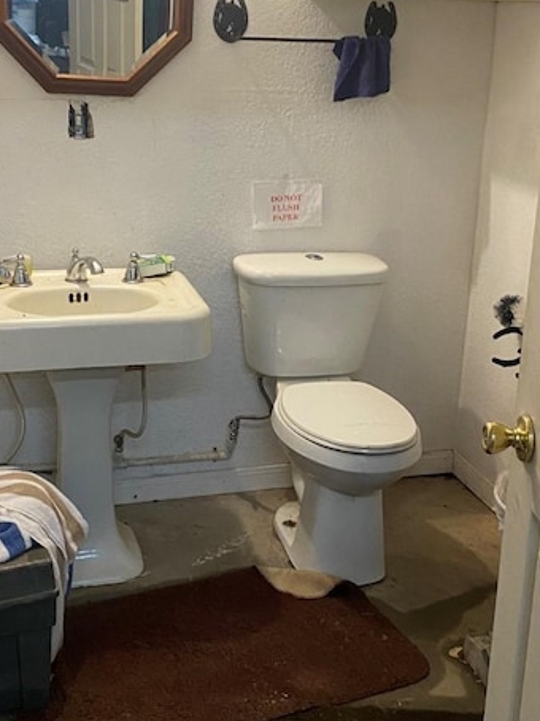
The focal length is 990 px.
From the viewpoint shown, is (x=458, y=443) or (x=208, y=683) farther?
(x=458, y=443)

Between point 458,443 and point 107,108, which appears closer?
point 107,108

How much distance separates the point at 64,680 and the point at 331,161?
1.53m

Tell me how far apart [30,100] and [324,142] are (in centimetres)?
81

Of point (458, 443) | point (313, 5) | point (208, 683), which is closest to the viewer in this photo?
point (208, 683)

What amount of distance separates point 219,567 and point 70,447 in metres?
0.52

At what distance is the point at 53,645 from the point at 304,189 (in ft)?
4.52

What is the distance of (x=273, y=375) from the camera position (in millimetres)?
2768

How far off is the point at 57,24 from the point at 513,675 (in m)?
1.84

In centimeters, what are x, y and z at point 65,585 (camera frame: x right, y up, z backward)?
(-45, -49, -219)

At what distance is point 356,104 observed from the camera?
2.75 m

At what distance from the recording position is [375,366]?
3073mm

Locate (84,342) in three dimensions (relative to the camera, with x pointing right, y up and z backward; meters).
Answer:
(-0.42, 0.04, -2.24)

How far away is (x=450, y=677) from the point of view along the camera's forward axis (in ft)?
7.50

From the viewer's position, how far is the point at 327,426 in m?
2.47

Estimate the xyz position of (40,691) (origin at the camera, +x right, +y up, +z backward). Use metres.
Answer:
(-0.48, -0.69, -2.10)

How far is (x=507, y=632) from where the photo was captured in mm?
1446

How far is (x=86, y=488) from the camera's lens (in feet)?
8.50

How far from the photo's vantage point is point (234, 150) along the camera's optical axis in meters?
2.69

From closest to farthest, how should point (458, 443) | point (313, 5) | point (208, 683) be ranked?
point (208, 683), point (313, 5), point (458, 443)

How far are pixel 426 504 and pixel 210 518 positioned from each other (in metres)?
0.67

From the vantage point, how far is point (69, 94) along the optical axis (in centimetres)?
250

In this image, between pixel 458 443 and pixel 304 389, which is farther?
pixel 458 443
